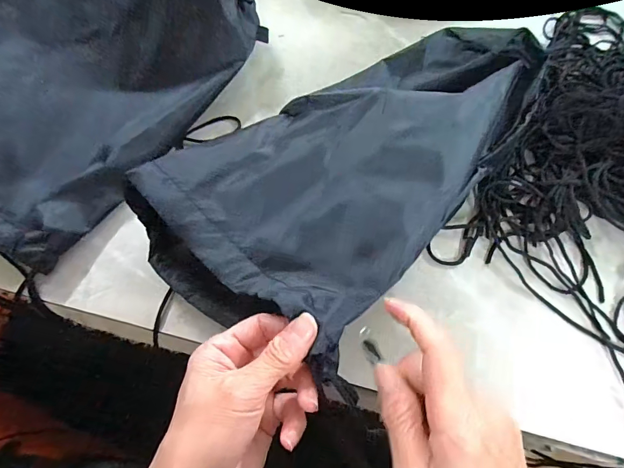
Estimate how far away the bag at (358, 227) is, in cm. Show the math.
Edges: (532, 34), (310, 366)
Actual size ≈ 37.4 cm
Apparent size = √((532 - 310)² + (366 - 34)²) = 399 px
Focal length ≈ 380 px
Depth = focal length × actual size / apparent size = 380 × 37.4 / 399 = 35.6 cm
